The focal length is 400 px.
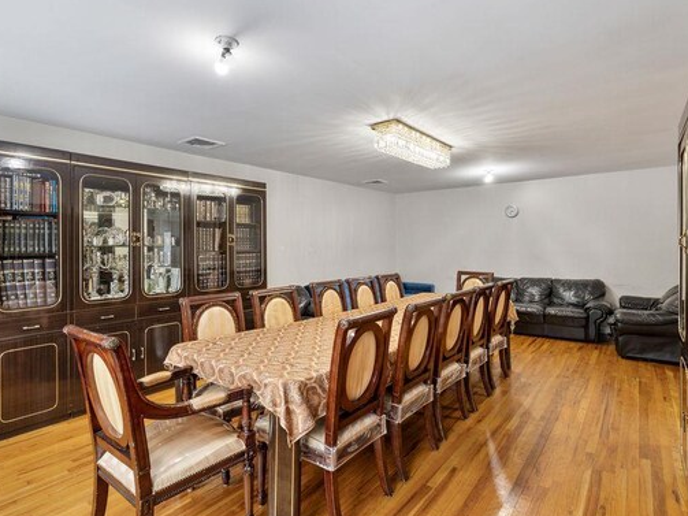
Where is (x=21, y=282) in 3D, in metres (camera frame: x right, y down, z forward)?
(-2.38, 0.18, 2.99)

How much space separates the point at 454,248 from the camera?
7134mm

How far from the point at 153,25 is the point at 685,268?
3039 millimetres

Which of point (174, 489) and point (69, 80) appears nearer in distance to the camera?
point (174, 489)

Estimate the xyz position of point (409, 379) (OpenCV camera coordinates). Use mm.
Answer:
(397, 731, 2377)

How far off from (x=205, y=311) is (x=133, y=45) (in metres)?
1.60

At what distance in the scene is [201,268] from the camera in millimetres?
4054

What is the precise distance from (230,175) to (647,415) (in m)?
4.66

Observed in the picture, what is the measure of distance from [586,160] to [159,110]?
15.3 feet

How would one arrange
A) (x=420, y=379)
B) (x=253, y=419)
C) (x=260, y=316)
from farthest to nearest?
(x=260, y=316), (x=420, y=379), (x=253, y=419)

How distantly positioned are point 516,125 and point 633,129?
1141 millimetres

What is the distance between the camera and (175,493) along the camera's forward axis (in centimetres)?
161

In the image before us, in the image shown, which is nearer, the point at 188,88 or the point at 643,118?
the point at 188,88

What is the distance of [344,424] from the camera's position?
189 cm

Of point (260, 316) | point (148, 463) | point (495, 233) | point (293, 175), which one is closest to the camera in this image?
point (148, 463)

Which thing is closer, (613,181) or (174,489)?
(174,489)

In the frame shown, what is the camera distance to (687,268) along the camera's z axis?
2.15 metres

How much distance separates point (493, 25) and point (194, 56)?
150 cm

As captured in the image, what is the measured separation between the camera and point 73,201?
318 centimetres

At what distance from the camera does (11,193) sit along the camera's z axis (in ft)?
9.64

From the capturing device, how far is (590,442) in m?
2.68

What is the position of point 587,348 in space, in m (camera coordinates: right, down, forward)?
(3.16, 1.17, 5.05)

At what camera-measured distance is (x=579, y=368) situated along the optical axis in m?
4.23
